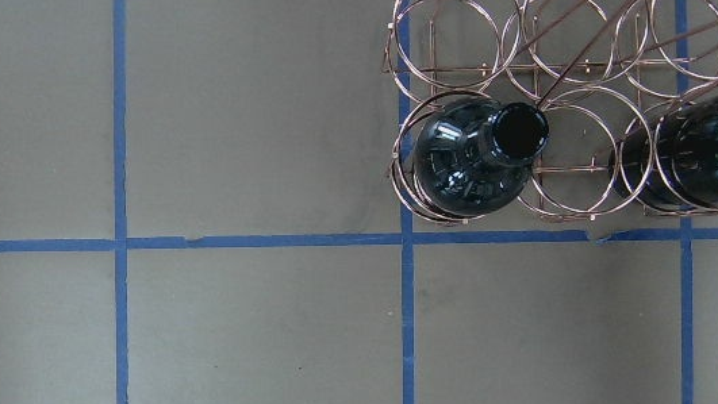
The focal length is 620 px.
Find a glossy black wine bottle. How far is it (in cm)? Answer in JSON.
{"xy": [465, 164], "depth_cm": 34.9}
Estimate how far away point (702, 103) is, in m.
0.406
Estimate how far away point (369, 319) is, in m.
0.534
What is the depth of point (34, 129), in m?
0.533
